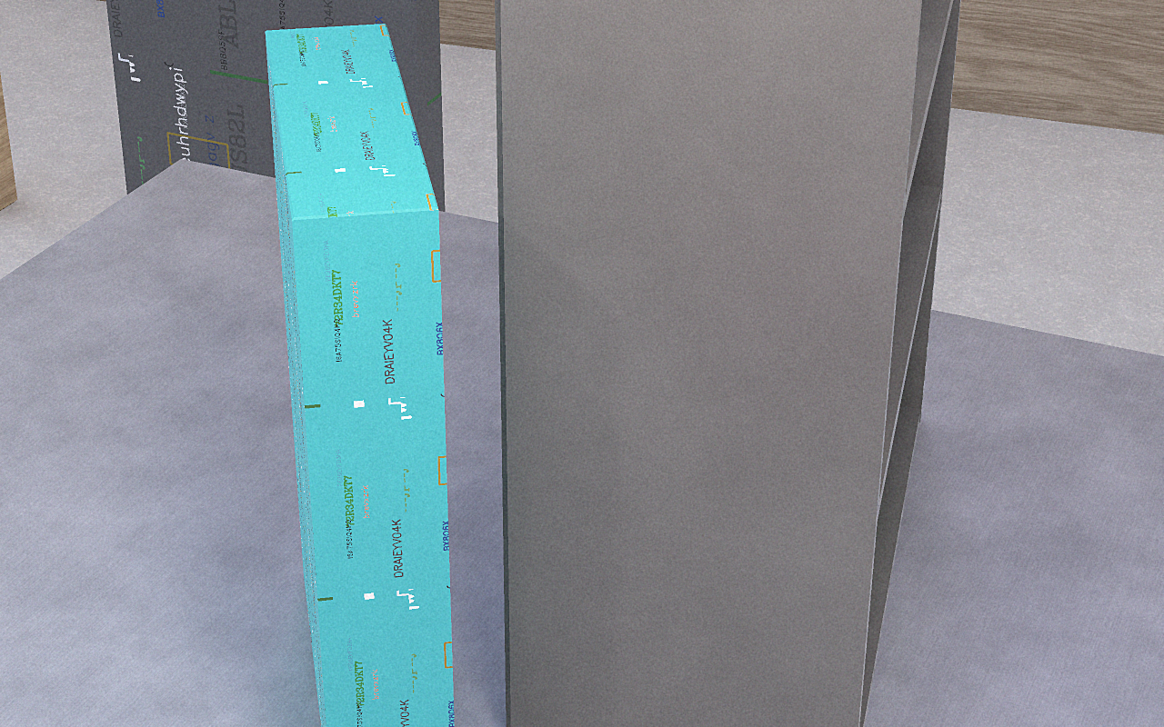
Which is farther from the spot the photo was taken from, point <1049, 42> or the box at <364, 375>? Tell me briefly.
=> Looks like point <1049, 42>.
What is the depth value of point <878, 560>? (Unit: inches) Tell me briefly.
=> It's 43.5 in away.
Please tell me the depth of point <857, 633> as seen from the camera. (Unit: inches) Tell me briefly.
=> 35.8 in from the camera.
